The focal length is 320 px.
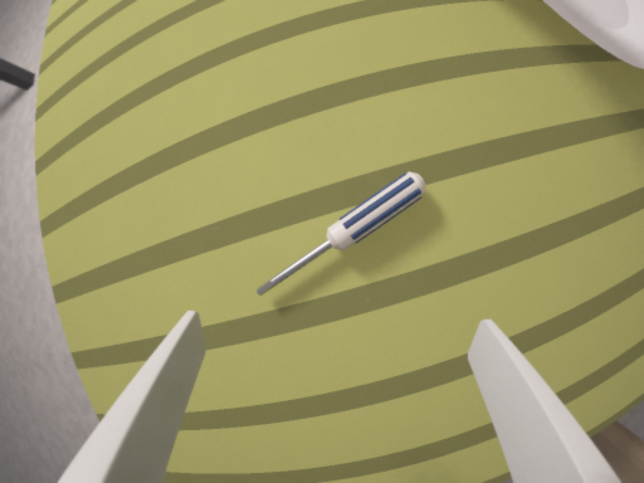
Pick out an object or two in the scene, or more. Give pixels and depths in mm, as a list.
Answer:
- screwdriver (360,222): 148 mm

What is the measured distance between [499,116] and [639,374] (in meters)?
0.228

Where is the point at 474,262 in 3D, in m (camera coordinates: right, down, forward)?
(0.082, 0.011, 0.156)

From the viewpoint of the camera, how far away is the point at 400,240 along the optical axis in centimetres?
16.0

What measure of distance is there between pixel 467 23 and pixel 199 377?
0.279 meters

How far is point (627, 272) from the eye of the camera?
143mm

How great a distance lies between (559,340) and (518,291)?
48 millimetres

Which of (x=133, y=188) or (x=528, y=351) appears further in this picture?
(x=133, y=188)

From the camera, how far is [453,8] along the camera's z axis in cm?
15.2

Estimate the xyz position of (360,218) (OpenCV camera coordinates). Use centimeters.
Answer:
(1.8, -1.1, 14.7)

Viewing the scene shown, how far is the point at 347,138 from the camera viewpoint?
0.161m

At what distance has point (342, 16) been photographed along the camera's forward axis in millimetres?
160

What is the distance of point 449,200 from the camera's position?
0.157 meters

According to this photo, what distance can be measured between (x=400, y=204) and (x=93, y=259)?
0.664ft

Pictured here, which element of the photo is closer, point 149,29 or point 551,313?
point 551,313

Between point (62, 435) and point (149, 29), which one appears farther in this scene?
point (62, 435)

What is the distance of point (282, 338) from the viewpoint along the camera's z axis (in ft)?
0.550

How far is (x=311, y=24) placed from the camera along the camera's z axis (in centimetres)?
16.2
